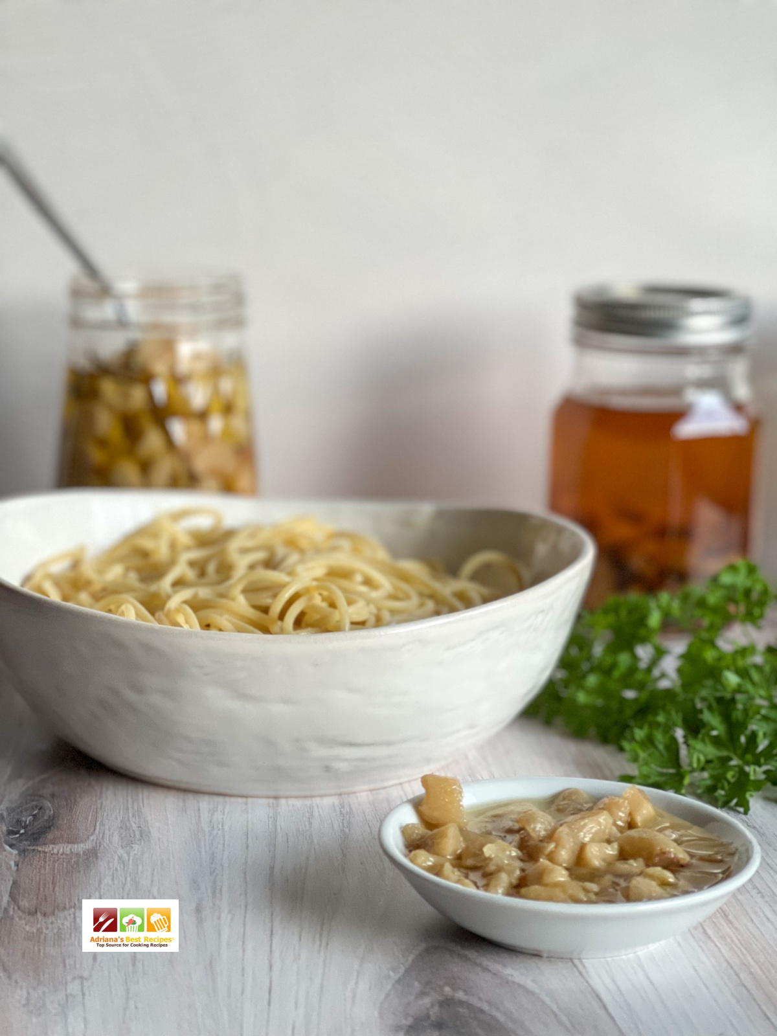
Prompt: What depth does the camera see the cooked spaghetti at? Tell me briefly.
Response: The depth is 0.602 m.

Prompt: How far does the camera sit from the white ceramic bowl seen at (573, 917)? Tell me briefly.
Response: That's 0.470 m.

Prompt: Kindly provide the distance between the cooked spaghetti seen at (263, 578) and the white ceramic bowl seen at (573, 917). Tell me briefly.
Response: approx 0.182 m

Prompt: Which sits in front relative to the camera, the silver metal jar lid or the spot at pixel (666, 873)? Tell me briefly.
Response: Going with the spot at pixel (666, 873).

